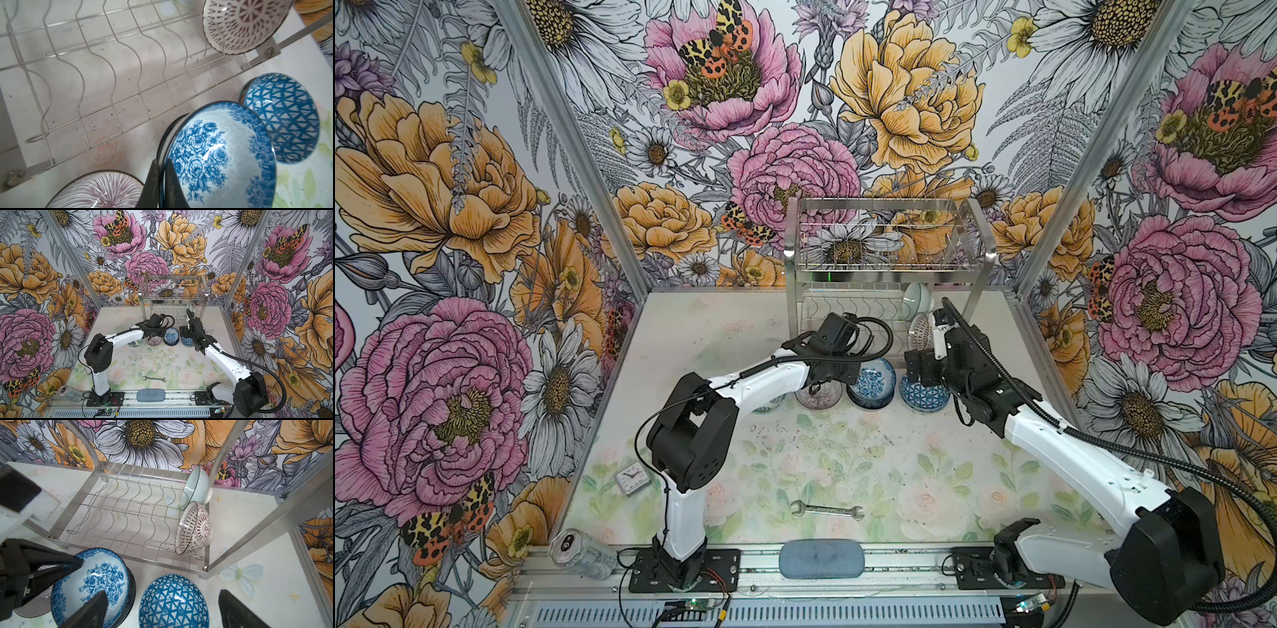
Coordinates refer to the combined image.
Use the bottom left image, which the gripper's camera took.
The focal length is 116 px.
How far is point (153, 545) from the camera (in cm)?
32.7
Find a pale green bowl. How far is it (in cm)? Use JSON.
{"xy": [196, 486], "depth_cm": 26.4}
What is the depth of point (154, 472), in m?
0.40
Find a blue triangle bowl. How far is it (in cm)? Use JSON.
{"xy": [172, 602], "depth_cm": 24.2}
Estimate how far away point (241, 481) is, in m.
0.45
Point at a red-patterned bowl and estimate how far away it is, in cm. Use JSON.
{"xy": [196, 528], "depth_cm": 20.3}
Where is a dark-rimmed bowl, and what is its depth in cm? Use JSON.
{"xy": [132, 587], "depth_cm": 21.8}
